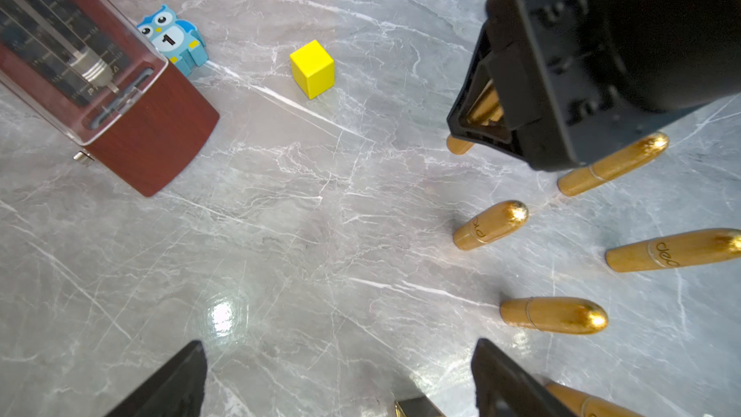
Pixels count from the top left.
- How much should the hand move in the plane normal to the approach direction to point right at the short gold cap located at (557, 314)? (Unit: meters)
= 0.121 right, then 0.036 down
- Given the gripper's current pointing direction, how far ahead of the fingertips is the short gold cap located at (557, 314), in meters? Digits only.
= 0.047
